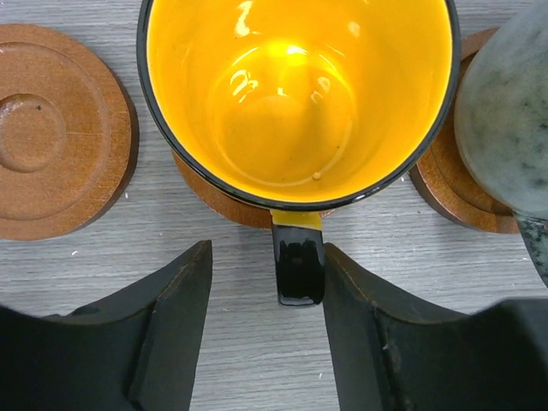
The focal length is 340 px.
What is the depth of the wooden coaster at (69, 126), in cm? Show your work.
Real size ≈ 9.8 cm
Opposite edges: (69, 37), (69, 232)
Size in pixels = 232 - 37 = 195 px
Distance = focal length · real size / size in pixels = 340 · 9.8 / 195 = 17.1 cm
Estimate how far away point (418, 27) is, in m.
0.100
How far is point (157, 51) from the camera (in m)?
0.093
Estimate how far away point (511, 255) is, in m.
0.191
